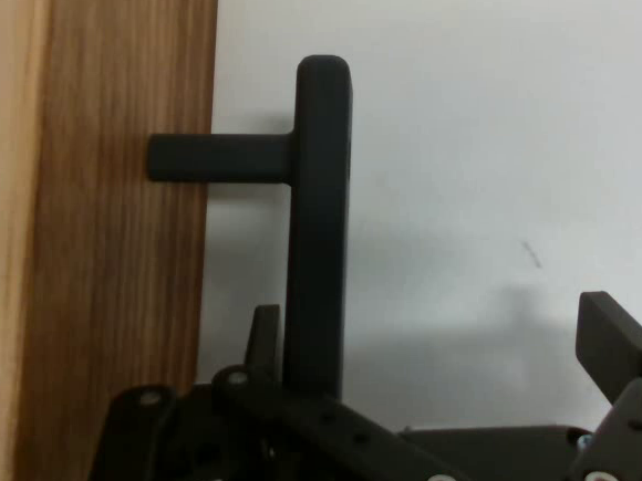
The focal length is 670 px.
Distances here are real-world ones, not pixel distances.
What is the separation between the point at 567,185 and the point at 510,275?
0.035 metres

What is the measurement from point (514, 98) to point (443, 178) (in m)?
0.035

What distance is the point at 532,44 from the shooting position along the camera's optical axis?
0.743 feet

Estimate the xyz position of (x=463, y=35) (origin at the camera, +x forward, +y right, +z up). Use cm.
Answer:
(23.1, 4.9, 7.0)

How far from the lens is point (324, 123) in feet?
0.549

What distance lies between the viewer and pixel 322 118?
6.60 inches

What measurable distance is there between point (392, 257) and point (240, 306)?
0.176ft

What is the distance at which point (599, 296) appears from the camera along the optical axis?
6.88 inches

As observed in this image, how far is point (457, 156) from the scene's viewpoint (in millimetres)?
226

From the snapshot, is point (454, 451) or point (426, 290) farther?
point (426, 290)

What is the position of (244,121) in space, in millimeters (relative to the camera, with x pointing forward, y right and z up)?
(238, -27, 43)

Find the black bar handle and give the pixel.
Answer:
[318, 217]

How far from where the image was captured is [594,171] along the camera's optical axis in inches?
8.57

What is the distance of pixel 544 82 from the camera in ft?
0.736

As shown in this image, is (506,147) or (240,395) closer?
(240,395)

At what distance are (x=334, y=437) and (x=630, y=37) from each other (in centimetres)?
18.0

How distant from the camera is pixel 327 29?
239 millimetres

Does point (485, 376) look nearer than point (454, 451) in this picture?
No
